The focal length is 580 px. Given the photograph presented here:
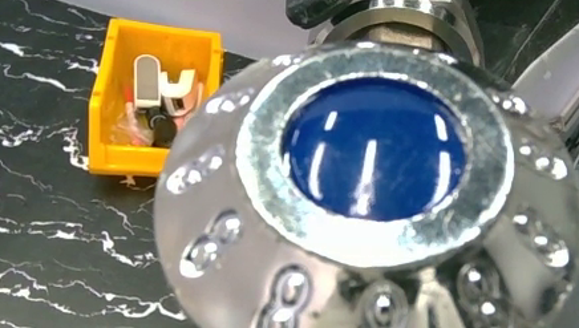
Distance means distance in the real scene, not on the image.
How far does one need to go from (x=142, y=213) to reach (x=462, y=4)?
0.51 m

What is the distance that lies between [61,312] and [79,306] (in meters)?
0.01

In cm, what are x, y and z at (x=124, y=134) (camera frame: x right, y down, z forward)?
(-17.1, -3.0, 63.8)

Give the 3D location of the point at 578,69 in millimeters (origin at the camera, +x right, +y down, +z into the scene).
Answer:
(389, -128, 729)

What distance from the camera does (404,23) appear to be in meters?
0.12

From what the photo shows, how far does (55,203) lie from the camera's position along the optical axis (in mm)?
588

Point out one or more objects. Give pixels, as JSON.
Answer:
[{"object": "knob", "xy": [371, 222]}]

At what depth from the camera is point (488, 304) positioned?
38 mm

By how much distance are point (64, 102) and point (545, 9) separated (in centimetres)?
61.4

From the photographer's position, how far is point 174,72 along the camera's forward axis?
697 mm

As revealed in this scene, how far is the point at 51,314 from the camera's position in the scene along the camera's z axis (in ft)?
1.69

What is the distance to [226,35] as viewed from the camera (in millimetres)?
817

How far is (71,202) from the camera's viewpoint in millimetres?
592

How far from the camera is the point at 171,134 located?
0.64m
